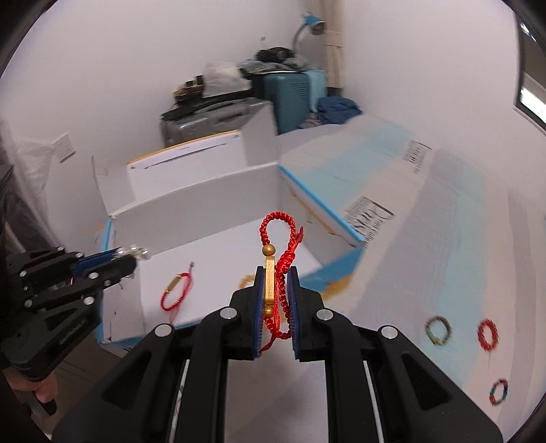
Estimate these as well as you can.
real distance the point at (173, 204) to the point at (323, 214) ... 10.0 inches.
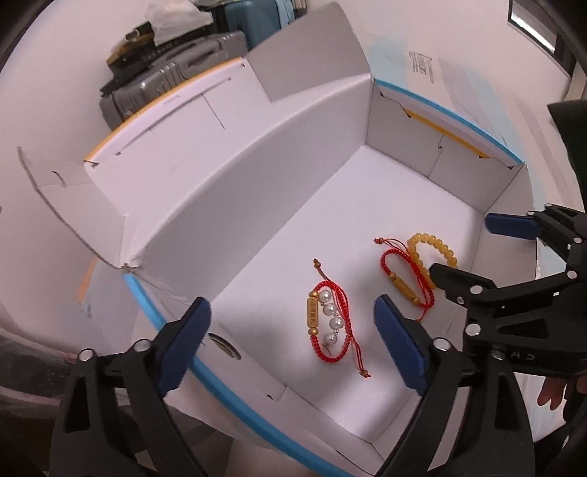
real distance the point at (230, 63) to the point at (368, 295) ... 17.3 inches.
